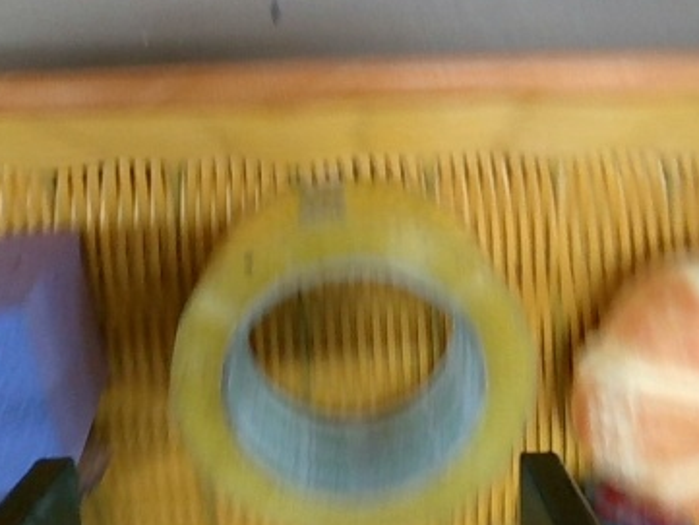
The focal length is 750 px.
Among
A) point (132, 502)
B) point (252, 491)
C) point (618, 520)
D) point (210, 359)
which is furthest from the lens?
point (132, 502)

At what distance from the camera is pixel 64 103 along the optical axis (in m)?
0.188

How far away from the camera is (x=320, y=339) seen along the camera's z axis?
0.925ft

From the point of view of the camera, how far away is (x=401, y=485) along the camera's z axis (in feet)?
0.817

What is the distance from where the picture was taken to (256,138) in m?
0.218

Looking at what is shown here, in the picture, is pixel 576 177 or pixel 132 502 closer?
pixel 576 177

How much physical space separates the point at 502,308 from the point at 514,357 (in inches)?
0.62

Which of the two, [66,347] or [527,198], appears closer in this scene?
[66,347]

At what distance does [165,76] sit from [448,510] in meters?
0.159

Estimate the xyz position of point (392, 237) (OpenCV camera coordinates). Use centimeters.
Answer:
(1.2, -0.8, 22.0)

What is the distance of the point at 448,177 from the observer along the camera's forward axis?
260 mm

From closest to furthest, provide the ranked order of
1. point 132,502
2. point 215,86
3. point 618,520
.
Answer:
point 215,86
point 618,520
point 132,502

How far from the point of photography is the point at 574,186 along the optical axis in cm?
26.2

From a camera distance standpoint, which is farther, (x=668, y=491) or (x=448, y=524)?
(x=448, y=524)

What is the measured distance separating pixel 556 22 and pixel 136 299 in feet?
0.583

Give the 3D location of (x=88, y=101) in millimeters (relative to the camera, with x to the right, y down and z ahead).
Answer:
(-67, -41, 188)

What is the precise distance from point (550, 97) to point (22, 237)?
0.180 m

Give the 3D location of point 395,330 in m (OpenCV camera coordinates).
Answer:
(0.017, 0.025, 0.281)

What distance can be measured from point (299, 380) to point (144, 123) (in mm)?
127

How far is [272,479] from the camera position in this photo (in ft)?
0.807

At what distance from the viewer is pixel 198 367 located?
22.6 cm

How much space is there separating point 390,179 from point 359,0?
62 millimetres

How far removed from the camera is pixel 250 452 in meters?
0.244
